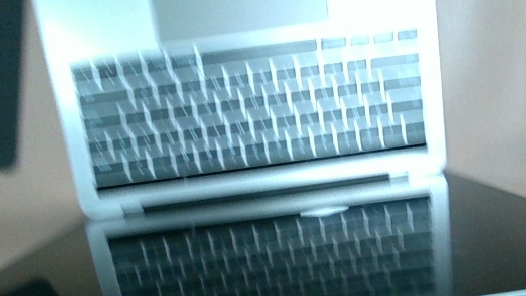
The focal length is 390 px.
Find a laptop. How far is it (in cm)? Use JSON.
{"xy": [228, 63], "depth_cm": 30.2}
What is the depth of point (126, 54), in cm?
29.8
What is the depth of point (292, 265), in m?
0.196
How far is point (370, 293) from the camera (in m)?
0.162
